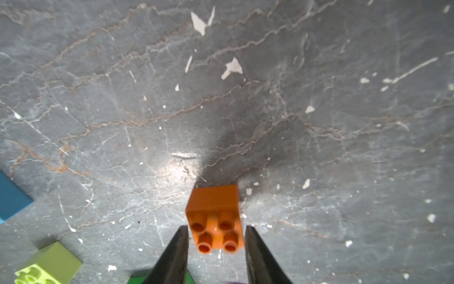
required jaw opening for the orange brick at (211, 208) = 30 mm
